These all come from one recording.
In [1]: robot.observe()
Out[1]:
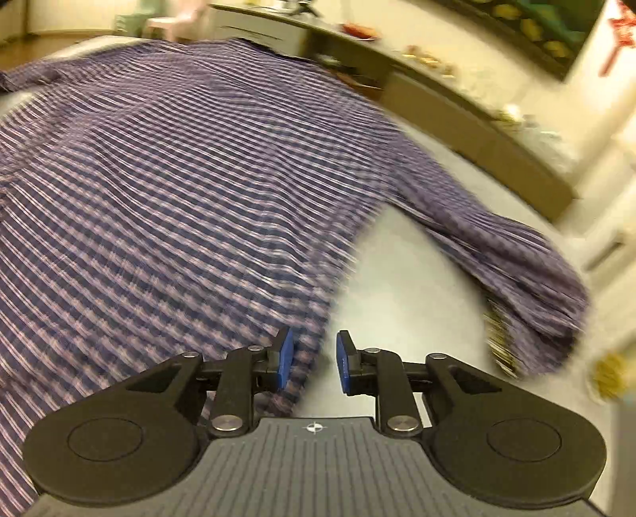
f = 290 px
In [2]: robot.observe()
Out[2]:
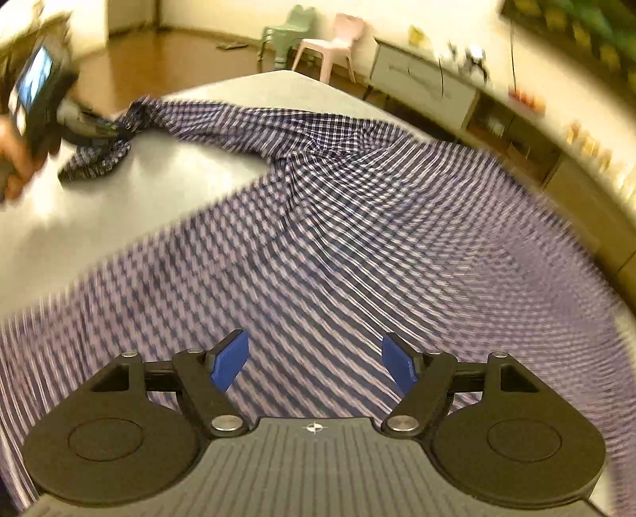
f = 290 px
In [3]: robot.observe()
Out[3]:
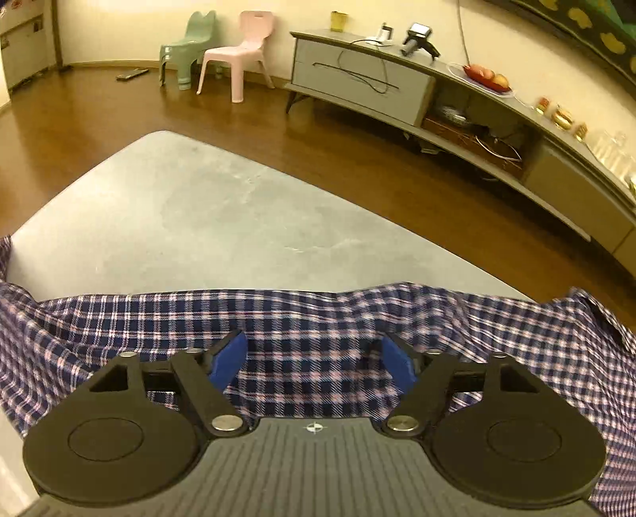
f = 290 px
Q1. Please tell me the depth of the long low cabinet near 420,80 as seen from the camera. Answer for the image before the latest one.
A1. About 1219 millimetres.

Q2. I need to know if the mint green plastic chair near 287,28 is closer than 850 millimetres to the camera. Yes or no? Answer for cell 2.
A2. no

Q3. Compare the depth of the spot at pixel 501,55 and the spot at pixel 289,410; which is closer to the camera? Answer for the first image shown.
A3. The spot at pixel 289,410 sits closer.

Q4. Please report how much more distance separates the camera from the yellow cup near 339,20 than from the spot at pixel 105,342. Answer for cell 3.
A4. Approximately 957 millimetres.

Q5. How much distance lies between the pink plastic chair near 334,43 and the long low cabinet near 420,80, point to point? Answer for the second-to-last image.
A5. Roughly 765 millimetres.

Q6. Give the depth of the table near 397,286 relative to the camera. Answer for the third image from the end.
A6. It's 242 millimetres away.

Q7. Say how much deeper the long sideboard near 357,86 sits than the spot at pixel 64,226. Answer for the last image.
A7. Estimated 841 millimetres.

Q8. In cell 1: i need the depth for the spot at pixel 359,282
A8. Approximately 233 millimetres.

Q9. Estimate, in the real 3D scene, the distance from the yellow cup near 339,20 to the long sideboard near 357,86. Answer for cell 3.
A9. Approximately 470 millimetres.

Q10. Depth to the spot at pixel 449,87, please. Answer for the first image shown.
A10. Its depth is about 1151 millimetres.

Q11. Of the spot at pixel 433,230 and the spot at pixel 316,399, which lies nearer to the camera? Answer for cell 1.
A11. The spot at pixel 316,399, it seems.

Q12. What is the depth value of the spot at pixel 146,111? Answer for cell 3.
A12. Estimated at 1388 millimetres.

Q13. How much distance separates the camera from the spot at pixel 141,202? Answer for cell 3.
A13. Somewhere near 245 millimetres.

